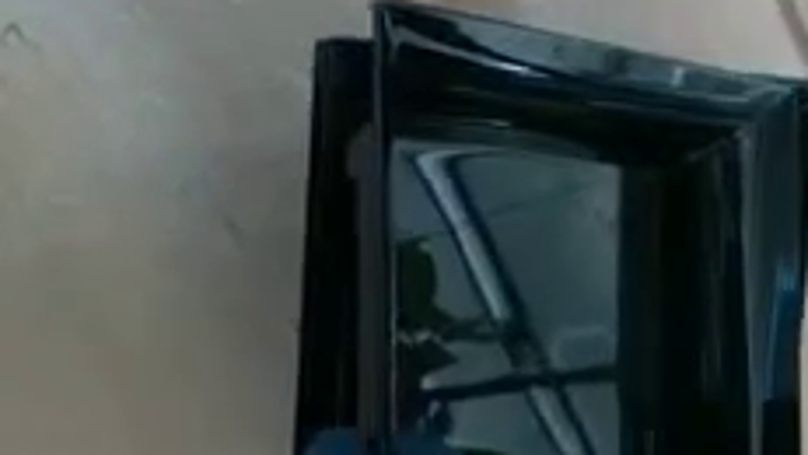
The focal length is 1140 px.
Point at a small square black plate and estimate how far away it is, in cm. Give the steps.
Location: (561, 180)
Edge pixels: (306, 304), (798, 330)
Size in pixels = sqrt((798 - 306)^2 + (330 - 304)^2) = 493 px
Real size ≈ 5.9 cm
Depth = focal length * real size / size in pixels = 1140 * 5.9 / 493 = 13.6 cm
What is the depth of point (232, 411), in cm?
13.9
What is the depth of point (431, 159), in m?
0.128
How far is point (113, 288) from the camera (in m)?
0.133
